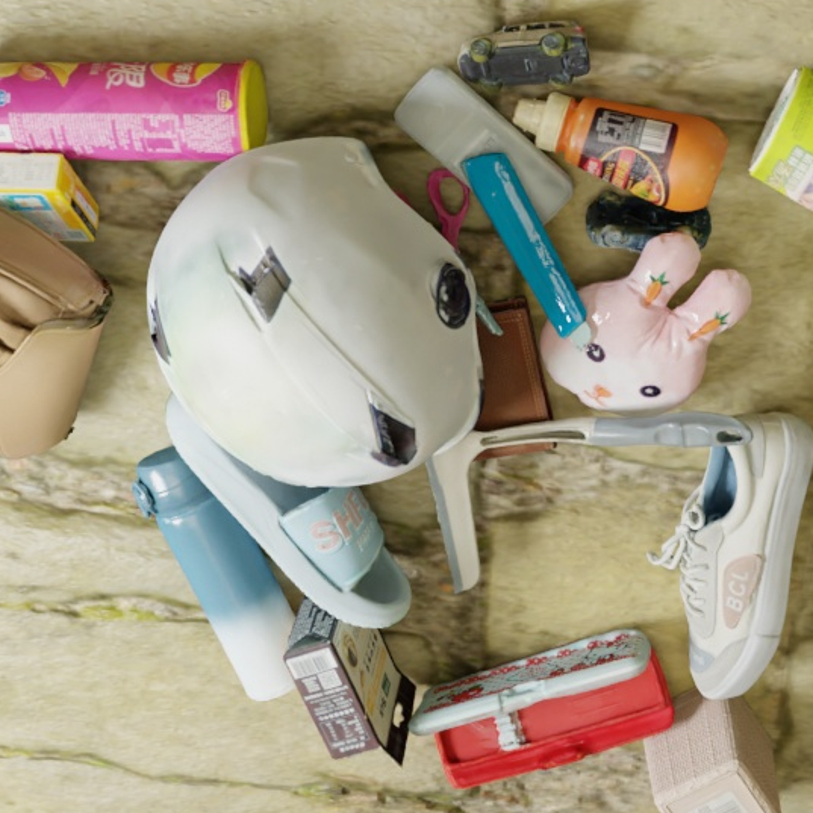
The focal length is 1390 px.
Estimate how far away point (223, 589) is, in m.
1.074
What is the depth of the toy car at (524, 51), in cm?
95.7
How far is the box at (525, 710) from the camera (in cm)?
111.7
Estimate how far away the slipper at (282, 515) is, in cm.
106.2
